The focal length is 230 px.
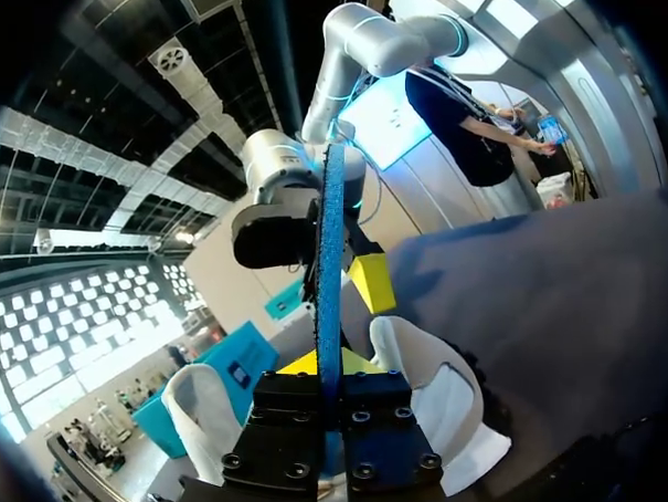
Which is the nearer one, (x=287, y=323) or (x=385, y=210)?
(x=287, y=323)

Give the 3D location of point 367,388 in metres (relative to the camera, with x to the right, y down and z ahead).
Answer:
(0.012, 0.048, 0.072)

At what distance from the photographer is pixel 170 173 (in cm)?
445.7

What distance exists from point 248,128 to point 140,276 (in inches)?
217.47

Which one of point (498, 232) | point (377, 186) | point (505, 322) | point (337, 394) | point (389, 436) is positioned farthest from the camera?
point (377, 186)

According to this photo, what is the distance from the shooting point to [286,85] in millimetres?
4300

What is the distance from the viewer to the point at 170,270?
6.319m

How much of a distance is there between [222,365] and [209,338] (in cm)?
389.7

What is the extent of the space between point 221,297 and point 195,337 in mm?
1932

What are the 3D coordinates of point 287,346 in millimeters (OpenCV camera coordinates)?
(-145, 297, 676)

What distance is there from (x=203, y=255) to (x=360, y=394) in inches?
106.11

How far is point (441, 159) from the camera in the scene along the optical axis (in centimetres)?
219.7

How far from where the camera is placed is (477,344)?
7.68 inches

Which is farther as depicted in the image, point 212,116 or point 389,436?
point 212,116

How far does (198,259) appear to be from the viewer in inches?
92.15

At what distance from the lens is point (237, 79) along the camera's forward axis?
3576 mm

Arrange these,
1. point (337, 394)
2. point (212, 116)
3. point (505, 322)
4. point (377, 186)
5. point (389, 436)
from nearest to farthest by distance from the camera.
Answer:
point (389, 436)
point (337, 394)
point (505, 322)
point (377, 186)
point (212, 116)

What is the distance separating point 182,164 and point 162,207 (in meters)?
1.654

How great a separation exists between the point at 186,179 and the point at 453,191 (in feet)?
19.826

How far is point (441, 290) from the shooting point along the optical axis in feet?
1.192

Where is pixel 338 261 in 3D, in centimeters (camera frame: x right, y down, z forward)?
(0.2, 0.4, 9.0)

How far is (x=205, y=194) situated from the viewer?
5959mm

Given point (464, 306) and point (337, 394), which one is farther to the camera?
point (464, 306)
